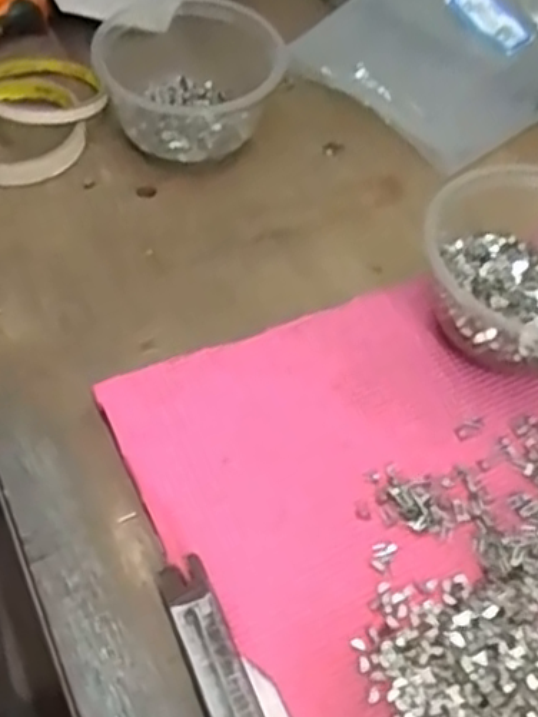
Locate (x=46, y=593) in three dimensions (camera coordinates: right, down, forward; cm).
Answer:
(-10.1, 10.6, 39.9)

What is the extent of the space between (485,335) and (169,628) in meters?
0.21

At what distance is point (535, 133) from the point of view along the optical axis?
60.0 cm

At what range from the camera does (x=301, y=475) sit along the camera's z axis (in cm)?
42.9

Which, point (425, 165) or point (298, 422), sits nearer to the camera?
point (298, 422)

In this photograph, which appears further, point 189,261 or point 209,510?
point 189,261

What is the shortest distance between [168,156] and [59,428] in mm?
201

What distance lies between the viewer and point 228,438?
0.43 metres

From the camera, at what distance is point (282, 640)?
379 mm

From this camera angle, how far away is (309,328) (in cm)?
48.4

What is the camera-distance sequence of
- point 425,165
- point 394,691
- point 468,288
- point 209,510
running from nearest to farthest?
point 394,691 → point 209,510 → point 468,288 → point 425,165

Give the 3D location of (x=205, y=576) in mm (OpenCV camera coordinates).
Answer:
(-28, 95, 389)

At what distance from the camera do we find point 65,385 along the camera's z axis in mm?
460

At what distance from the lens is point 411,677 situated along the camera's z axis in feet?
1.22

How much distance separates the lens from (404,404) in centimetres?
45.7

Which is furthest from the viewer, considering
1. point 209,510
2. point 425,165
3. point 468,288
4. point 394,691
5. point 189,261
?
point 425,165

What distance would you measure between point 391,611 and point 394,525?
0.04 m

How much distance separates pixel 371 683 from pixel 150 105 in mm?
368

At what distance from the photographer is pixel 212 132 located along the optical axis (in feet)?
1.85

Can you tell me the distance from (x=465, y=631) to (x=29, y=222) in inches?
13.12

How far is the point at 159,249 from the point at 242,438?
0.468 ft

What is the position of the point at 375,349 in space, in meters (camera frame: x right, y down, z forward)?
(0.057, -0.005, 0.477)

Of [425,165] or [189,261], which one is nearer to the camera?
[189,261]
